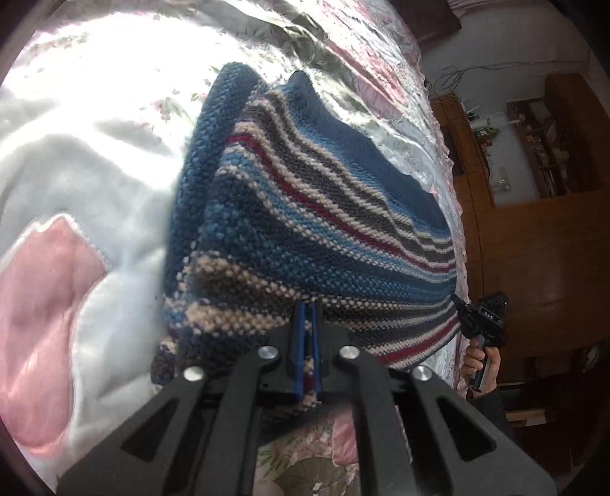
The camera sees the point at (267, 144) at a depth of 4.5 in.
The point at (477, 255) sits 56.7 in from the camera.
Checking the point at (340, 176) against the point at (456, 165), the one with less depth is the point at (340, 176).
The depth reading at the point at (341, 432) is 6.0 in.
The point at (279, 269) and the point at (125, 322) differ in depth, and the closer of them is the point at (125, 322).
